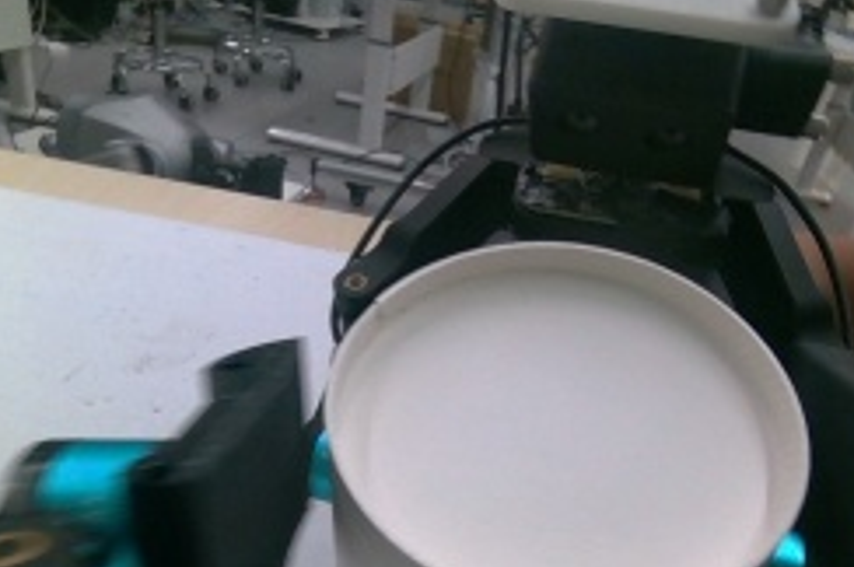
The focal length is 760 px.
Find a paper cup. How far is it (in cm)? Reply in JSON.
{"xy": [565, 428], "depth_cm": 9.0}
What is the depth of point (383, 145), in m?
2.742
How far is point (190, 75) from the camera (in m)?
3.167
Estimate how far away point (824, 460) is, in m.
0.093
